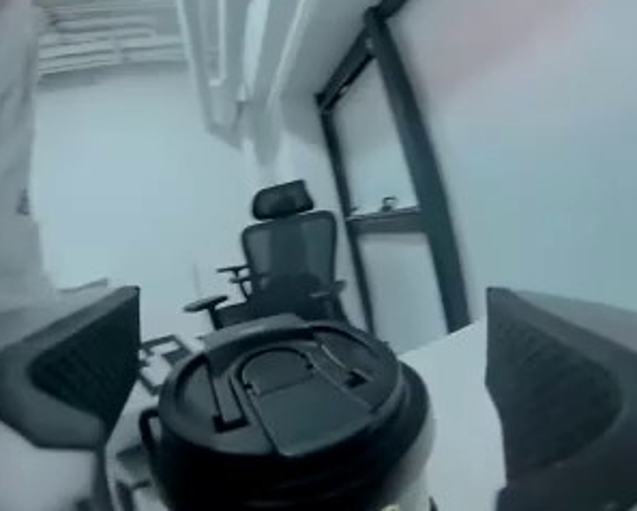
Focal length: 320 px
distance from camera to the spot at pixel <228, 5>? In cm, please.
roughly 109.6 centimetres
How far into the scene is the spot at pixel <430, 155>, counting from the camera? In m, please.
roughly 1.128 metres
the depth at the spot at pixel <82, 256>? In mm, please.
roughly 2552 millimetres
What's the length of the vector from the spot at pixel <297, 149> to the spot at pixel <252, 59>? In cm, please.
roughly 68.0 centimetres
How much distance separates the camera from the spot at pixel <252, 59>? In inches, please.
roughly 71.0 inches
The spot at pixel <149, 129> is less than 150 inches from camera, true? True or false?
true
